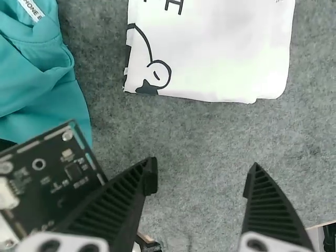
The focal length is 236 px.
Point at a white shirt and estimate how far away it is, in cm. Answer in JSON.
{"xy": [210, 47], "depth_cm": 22.8}
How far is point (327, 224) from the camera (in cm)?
30.7
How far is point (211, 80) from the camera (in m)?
0.23
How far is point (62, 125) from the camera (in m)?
0.10
